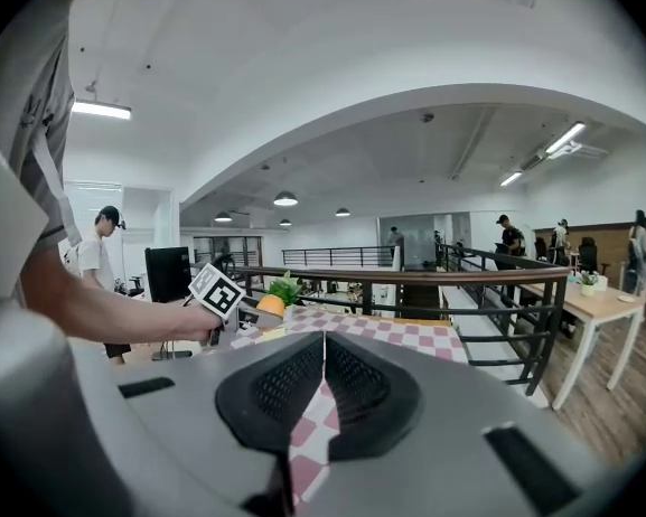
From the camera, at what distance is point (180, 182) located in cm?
250.6

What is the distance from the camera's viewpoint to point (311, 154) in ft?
12.38

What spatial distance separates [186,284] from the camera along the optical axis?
4.313ft

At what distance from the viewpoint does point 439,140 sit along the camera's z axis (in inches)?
113.27

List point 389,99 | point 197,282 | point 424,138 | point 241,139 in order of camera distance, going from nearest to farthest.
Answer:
point 197,282 < point 389,99 < point 241,139 < point 424,138

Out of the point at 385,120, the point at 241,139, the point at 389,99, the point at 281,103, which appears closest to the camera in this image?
the point at 389,99

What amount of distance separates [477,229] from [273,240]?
26.494 ft

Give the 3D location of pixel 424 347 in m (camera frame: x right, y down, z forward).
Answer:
(0.419, 0.373, 0.597)

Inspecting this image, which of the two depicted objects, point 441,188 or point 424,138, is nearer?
point 424,138

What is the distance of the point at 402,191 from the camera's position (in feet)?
17.75

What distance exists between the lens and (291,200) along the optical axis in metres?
3.50

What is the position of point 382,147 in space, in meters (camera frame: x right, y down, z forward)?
(1.400, -2.627, 3.422)

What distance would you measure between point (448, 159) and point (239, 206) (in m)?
6.79

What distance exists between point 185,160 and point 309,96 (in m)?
2.95

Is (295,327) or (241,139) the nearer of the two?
(295,327)

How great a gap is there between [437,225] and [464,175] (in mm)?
2022

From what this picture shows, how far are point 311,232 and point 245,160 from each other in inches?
230.92

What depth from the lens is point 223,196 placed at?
5.07 m

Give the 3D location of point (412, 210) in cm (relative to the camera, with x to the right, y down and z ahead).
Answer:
(314.7, -165.8, 540.3)

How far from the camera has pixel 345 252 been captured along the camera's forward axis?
6994mm

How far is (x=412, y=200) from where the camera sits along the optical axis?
17.520 ft

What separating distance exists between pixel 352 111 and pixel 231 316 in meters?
1.42

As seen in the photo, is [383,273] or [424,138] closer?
[383,273]
